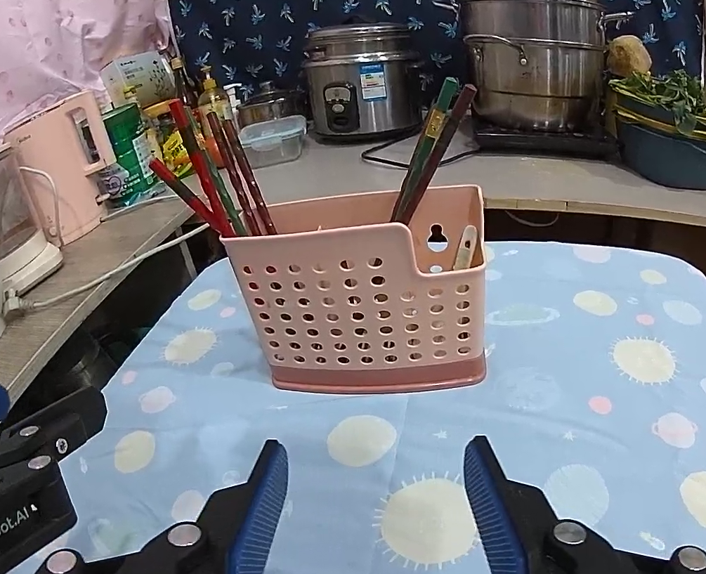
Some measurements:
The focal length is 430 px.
Input: I'd like the distance from the camera to the pale utensil handle at [463, 246]. Report lengths in millimetres. Roughly is fine.
Output: 332 mm.
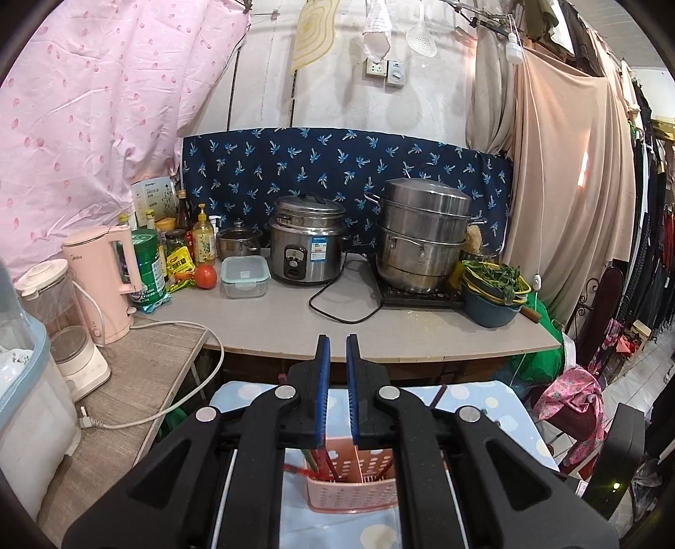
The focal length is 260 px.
Input: I'd like the distance from the camera to the long grey counter at [380, 334]. Report lengths in millimetres. Roughly is fine.
Output: 644 mm.
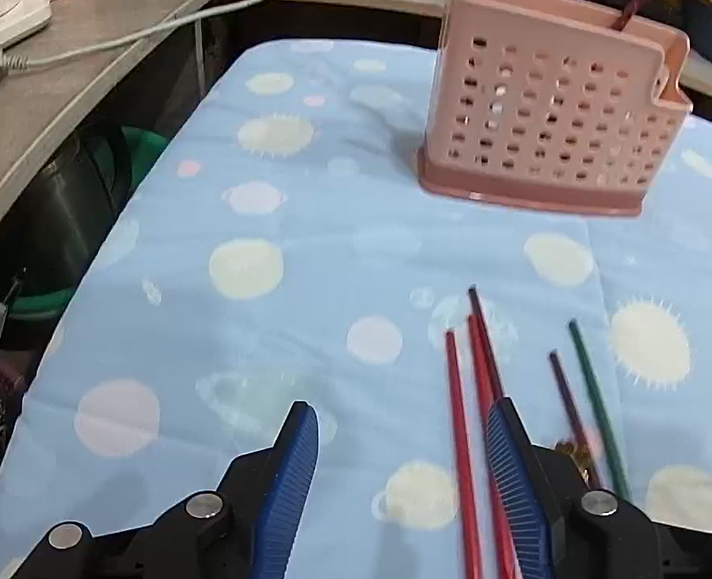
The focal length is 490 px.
Input: I'd like the distance from the camera to the red chopsticks at [472, 532]. Report lengths in millimetres. Roughly is fine.
Output: 199 mm.
